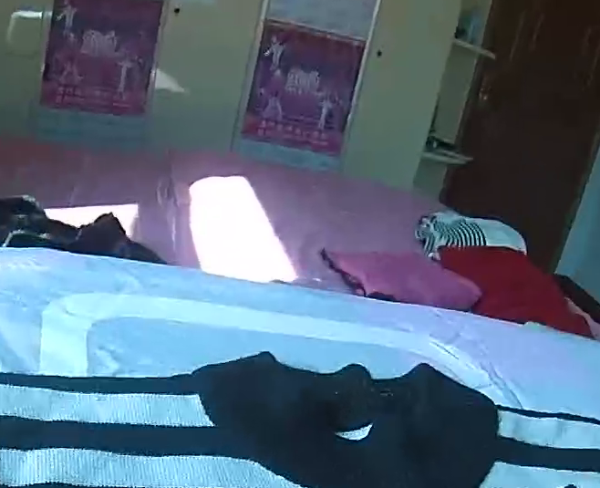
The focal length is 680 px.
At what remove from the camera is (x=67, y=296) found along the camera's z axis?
348 millimetres

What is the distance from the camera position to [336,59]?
2557 millimetres

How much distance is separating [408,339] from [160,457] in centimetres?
20.3

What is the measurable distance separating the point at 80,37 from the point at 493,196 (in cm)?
213.7

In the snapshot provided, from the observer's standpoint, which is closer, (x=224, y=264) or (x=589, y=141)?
(x=224, y=264)

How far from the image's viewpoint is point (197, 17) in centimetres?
237.5

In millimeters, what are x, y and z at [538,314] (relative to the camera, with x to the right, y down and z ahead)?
(469, 119, 1284)

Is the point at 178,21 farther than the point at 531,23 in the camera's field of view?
No

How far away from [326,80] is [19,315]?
92.92 inches

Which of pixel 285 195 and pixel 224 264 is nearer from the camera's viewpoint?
pixel 224 264

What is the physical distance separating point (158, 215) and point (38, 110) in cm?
116.6

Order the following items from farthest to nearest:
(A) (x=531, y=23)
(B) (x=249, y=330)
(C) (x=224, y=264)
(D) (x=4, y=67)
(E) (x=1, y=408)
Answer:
(A) (x=531, y=23), (D) (x=4, y=67), (C) (x=224, y=264), (B) (x=249, y=330), (E) (x=1, y=408)

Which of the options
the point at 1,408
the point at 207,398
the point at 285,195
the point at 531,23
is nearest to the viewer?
the point at 1,408

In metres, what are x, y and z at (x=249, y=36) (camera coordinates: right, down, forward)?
(-0.166, -0.775, 2.445)

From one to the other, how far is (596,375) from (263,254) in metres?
0.824

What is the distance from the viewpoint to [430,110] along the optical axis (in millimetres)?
2715

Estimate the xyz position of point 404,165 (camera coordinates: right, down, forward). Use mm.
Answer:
(424, -328, 2763)

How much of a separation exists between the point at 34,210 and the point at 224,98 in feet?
4.846

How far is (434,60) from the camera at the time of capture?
264.8 cm

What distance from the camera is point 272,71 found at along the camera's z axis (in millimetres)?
2508

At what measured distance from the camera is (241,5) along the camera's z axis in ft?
7.871

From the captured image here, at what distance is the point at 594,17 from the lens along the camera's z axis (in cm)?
321.6

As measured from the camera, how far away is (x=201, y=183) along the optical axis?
164.0 cm
